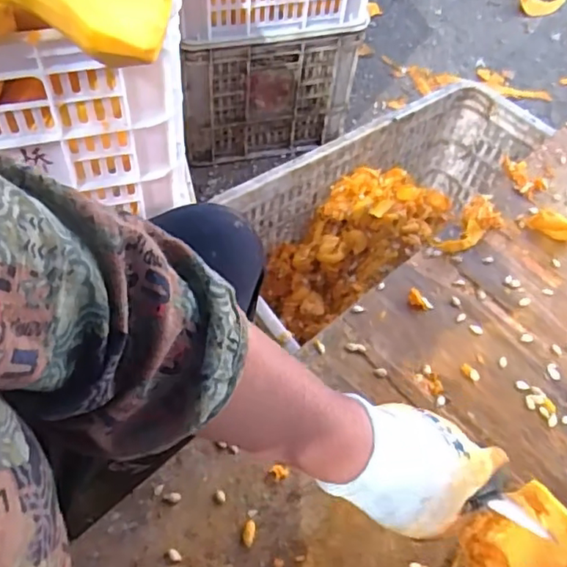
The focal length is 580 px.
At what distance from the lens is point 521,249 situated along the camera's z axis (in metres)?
0.689

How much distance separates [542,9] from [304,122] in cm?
81.6

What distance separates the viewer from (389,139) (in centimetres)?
85.8

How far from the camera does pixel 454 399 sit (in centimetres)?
58.9

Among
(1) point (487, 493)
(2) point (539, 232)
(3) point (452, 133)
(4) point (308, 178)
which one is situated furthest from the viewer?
(3) point (452, 133)

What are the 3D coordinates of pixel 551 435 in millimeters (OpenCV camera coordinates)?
(236, 129, 576)

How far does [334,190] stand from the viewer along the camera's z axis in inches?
33.86

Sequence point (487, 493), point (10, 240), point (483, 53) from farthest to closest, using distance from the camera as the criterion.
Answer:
1. point (483, 53)
2. point (487, 493)
3. point (10, 240)

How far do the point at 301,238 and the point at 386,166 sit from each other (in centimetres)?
18.1

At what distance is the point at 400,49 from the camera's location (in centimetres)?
138.7

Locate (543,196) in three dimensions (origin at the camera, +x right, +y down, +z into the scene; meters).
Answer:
(0.313, -0.111, 0.728)

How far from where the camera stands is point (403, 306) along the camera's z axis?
0.639 metres

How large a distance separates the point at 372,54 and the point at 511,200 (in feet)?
2.478

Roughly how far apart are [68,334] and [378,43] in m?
1.271

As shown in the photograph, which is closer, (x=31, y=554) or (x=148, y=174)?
(x=31, y=554)

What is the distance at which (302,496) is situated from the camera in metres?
0.531

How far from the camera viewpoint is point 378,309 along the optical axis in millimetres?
634

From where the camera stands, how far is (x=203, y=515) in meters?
0.518

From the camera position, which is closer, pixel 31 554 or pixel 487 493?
pixel 31 554

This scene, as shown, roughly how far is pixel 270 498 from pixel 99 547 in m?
0.144

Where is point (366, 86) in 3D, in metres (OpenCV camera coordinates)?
(0.195, -0.466, 1.330)

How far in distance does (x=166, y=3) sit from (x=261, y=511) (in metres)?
0.422

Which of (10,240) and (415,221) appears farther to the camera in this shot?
(415,221)
